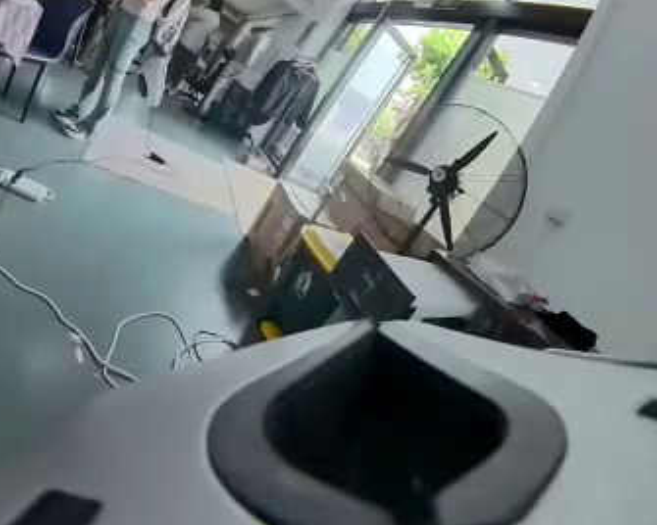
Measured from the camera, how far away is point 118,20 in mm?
1262

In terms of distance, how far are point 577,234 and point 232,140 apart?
13.826 ft

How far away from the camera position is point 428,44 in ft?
8.940

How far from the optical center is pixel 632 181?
884 mm

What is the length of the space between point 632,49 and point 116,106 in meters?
4.084

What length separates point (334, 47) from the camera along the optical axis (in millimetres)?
3705

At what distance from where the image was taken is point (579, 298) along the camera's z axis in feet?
3.455

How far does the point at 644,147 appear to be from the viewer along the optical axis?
82.9cm

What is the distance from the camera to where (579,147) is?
1.068 meters

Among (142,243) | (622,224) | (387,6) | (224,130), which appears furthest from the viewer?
(224,130)

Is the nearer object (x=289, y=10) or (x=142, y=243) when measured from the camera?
(x=142, y=243)

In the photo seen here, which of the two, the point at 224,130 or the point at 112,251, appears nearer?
the point at 112,251

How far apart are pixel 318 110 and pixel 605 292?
3449mm

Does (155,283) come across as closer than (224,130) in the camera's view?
Yes

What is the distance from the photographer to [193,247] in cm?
166.4

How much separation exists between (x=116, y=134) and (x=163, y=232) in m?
1.190

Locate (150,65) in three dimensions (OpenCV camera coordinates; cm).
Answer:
(-126.0, -122.2, 157.7)

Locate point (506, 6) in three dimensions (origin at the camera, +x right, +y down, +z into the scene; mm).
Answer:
(1499, -2119, 1598)

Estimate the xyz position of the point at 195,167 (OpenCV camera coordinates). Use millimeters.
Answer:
(-1221, -798, 2502)

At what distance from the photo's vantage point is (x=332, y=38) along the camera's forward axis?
3695 millimetres

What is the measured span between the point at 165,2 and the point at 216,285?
1.718 metres

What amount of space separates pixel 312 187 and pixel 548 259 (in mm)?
3226

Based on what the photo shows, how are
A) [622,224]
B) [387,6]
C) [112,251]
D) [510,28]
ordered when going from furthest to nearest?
1. [387,6]
2. [510,28]
3. [112,251]
4. [622,224]
